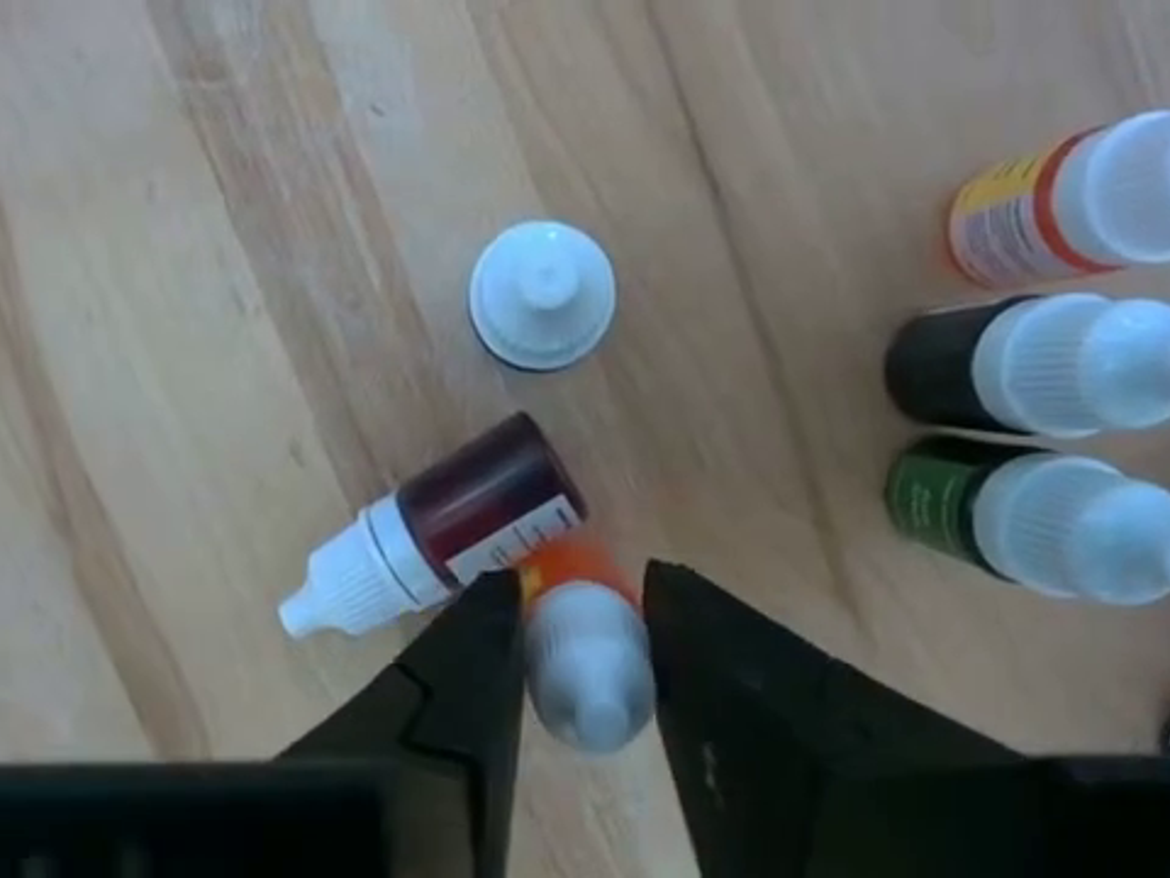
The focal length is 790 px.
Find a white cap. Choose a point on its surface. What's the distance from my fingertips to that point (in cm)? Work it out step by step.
Where the fingertips would meet: at (577, 587), depth: about 11.0 cm
White cap: at (542, 281), depth: about 8.5 cm
Forward = object depth - fingertip depth = 8.5 - 11.0 = -2.5 cm
Right of the fingertips: about -0.6 cm
Down from the fingertips: about -3.7 cm
Straight-line distance = sqrt(forward^2 + right^2 + down^2) = sqrt((-2.5)^2 + (-0.6)^2 + (-3.7)^2) = 4.5 cm
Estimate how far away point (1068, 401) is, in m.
0.089
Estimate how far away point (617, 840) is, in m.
0.132
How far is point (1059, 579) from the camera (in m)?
0.092
